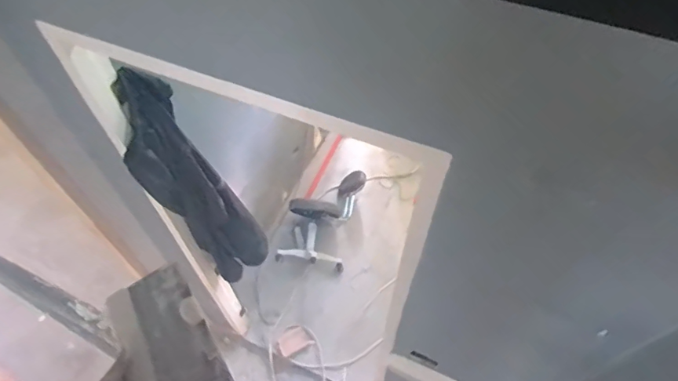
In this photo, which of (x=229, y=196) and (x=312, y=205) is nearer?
(x=229, y=196)

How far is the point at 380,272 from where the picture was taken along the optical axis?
2.63 meters

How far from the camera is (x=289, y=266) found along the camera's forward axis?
8.473 ft

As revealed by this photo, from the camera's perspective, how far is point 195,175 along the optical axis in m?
1.47

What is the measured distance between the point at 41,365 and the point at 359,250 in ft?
5.78

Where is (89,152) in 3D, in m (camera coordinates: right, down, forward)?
(-0.757, -0.115, 1.421)

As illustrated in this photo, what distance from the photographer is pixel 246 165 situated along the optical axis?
2085 millimetres

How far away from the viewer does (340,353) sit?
2.41m

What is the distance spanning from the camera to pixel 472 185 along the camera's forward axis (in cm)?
110.7

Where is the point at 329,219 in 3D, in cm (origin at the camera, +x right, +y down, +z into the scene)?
(-6.1, 18.0, 293.9)

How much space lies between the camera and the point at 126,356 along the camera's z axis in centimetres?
63.2

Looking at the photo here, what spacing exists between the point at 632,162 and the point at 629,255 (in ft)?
0.61

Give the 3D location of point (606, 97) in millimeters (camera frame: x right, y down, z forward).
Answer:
(526, -183, 921)

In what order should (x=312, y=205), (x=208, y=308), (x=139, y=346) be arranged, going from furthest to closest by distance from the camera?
(x=312, y=205)
(x=208, y=308)
(x=139, y=346)

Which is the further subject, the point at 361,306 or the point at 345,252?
the point at 345,252

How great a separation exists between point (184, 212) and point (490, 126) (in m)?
1.04

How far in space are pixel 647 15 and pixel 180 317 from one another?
669 mm

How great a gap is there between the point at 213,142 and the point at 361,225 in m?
1.26

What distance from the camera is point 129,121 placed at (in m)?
1.23

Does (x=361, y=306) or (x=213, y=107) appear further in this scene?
(x=361, y=306)

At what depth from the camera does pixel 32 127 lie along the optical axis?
1.28 meters

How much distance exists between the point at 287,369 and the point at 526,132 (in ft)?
6.16

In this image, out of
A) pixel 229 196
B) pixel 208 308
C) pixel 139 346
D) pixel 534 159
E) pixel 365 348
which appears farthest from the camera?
pixel 365 348
